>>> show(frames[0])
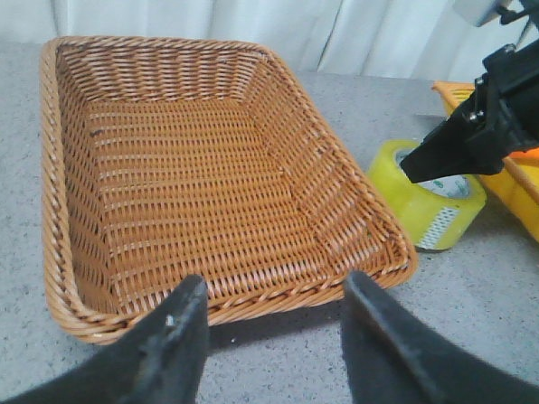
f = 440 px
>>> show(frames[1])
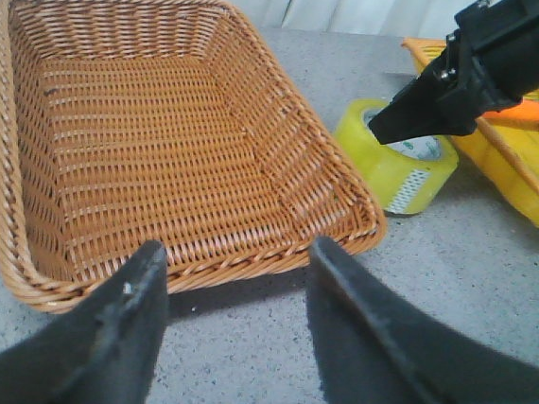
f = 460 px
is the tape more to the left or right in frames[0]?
right
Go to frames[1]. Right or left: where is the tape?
right
